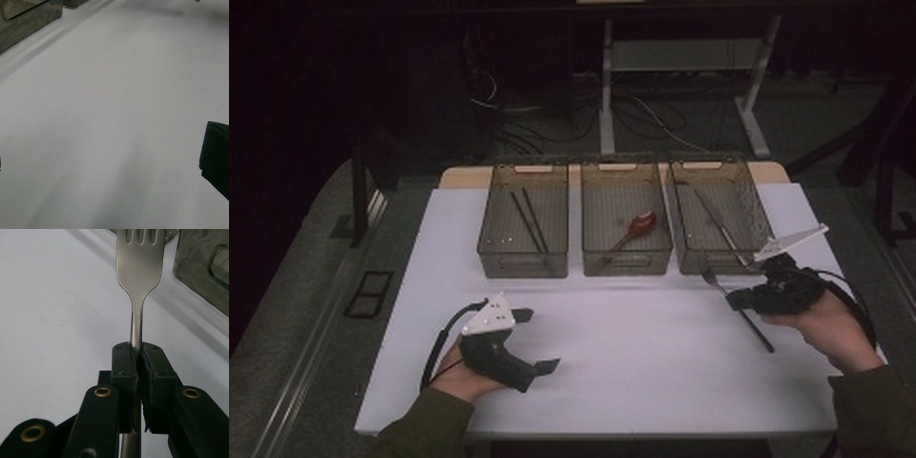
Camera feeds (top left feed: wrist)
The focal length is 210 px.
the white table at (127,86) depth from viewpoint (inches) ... 8.4
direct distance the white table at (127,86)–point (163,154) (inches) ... 3.1
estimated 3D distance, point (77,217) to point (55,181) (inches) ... 1.0
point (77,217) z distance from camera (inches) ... 4.8
